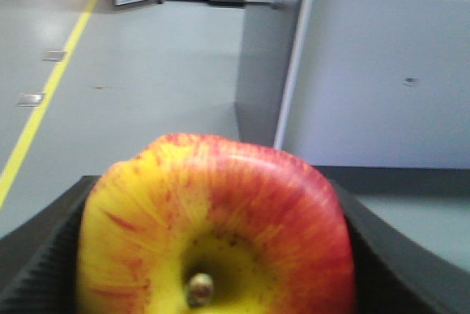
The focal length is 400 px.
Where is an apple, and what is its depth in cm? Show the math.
Location: (207, 224)
Edge pixels: (81, 223), (345, 223)
Size in the image = 345 − 81 = 264 px
Physical size ≈ 5.9 cm
Distance from the camera = focal length × physical size ÷ size in the image = 400 × 5.9 ÷ 264 = 8.9 cm
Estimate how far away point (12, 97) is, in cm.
204.2
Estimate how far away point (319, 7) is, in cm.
117.8
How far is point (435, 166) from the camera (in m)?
1.822
